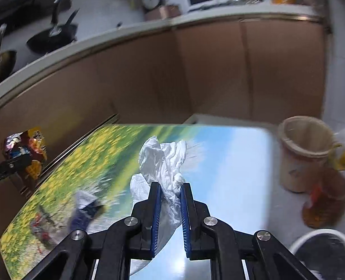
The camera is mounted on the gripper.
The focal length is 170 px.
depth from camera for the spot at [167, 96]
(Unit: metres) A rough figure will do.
~1.06 m
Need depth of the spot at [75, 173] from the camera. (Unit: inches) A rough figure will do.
~17 in
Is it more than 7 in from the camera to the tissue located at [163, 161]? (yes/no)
no
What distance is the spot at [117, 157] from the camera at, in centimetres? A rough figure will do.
~44 cm
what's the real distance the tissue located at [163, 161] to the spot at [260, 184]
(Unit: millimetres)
~213 mm
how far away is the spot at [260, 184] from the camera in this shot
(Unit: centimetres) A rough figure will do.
~27 cm
